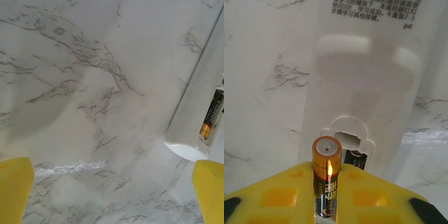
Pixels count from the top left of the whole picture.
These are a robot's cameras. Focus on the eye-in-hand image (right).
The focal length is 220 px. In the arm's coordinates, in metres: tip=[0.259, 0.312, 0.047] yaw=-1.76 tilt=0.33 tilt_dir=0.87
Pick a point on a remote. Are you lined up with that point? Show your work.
Remote: at (381, 65)
Spot straight below the gripper: (325, 175)
Offset right in the image ≈ 0.018 m
Offset up in the image ≈ 0.045 m
Image right, in the arm's axes = (cos(yaw), sin(yaw)) = (cos(-1.76), sin(-1.76)) = (-0.188, -0.982)
Image up, in the arm's axes = (-sin(yaw), cos(yaw)) = (0.982, -0.188)
Move = offset right · image right + offset up · image up = 0.018 · (-0.188, -0.982) + 0.045 · (0.982, -0.188) = (0.041, -0.026) m
Target = tip + move = (0.259, 0.312) + (0.041, -0.026) = (0.300, 0.286) m
Length of the move = √(0.041² + (-0.026)²) = 0.049 m
Lined up (within 0.02 m)? 0.049 ≥ 0.02, so no
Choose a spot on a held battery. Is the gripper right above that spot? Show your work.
Held battery: at (326, 182)
Spot straight below the gripper: (325, 175)
Offset right in the image ≈ 0.002 m
Offset up in the image ≈ 0.004 m
Image right, in the arm's axes = (cos(yaw), sin(yaw)) = (cos(-1.76), sin(-1.76)) = (-0.188, -0.982)
Image up, in the arm's axes = (-sin(yaw), cos(yaw)) = (0.982, -0.188)
Move = offset right · image right + offset up · image up = 0.002 · (-0.188, -0.982) + 0.004 · (0.982, -0.188) = (0.004, -0.003) m
Target = tip + move = (0.259, 0.312) + (0.004, -0.003) = (0.263, 0.309) m
Length of the move = √(0.004² + (-0.003)²) = 0.005 m
Lined up (within 0.02 m)? 0.005 < 0.02, so yes
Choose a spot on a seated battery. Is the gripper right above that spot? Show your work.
Seated battery: at (355, 159)
Spot straight below the gripper: (325, 175)
Offset right in the image ≈ 0.009 m
Offset up in the image ≈ -0.001 m
Image right, in the arm's axes = (cos(yaw), sin(yaw)) = (cos(-1.76), sin(-1.76)) = (-0.188, -0.982)
Image up, in the arm's axes = (-sin(yaw), cos(yaw)) = (0.982, -0.188)
Move = offset right · image right + offset up · image up = 0.009 · (-0.188, -0.982) + (-0.001) · (0.982, -0.188) = (-0.003, -0.009) m
Target = tip + move = (0.259, 0.312) + (-0.003, -0.009) = (0.256, 0.303) m
Length of the move = √((-0.003)² + (-0.009)²) = 0.009 m
Lined up (within 0.02 m)? 0.009 < 0.02, so yes
